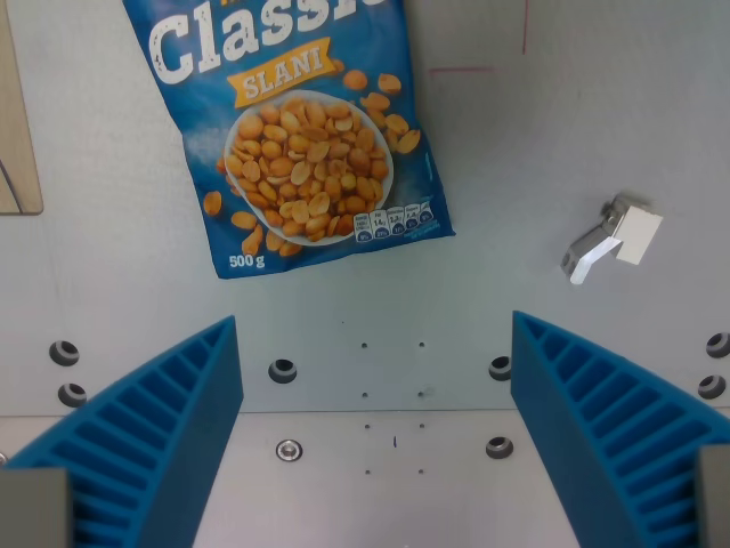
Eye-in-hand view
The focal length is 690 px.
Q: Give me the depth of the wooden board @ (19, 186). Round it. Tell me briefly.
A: Its depth is about 40 centimetres.
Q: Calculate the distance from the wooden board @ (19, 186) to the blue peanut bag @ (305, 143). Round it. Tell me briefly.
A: Just about 17 centimetres.
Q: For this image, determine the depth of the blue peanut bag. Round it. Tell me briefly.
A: It's 35 centimetres away.
